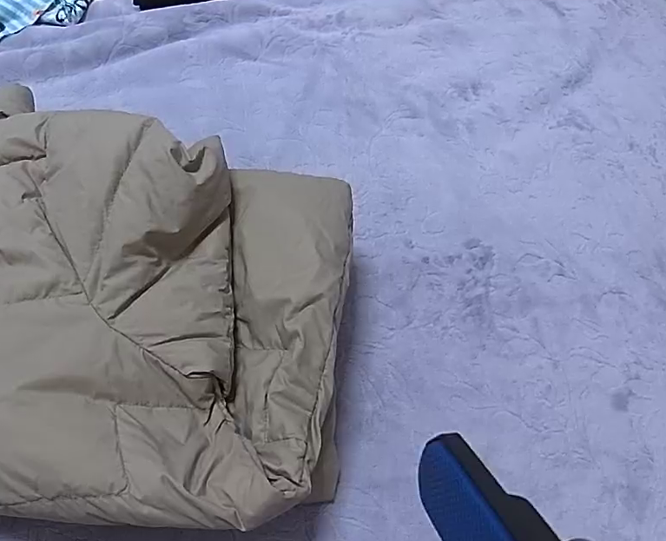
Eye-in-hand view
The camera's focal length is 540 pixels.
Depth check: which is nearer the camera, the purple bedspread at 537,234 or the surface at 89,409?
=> surface at 89,409
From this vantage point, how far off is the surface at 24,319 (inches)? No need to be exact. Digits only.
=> 11
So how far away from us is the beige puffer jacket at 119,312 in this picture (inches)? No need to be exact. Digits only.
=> 11
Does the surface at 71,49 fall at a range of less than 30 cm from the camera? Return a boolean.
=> false
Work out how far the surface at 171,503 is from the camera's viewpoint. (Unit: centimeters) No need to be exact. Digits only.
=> 25
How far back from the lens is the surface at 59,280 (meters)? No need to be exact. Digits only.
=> 0.28
